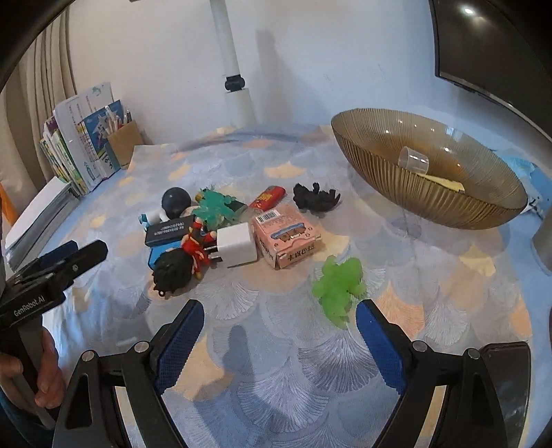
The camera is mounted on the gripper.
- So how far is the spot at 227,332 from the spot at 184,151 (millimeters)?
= 394
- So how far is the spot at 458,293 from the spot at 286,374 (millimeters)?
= 151
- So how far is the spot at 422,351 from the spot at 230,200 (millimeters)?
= 212
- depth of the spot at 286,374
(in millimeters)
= 116
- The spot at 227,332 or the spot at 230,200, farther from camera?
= spot at 230,200
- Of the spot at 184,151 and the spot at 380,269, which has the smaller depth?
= spot at 380,269
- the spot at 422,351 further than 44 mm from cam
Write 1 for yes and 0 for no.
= 1
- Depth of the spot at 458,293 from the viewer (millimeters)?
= 127
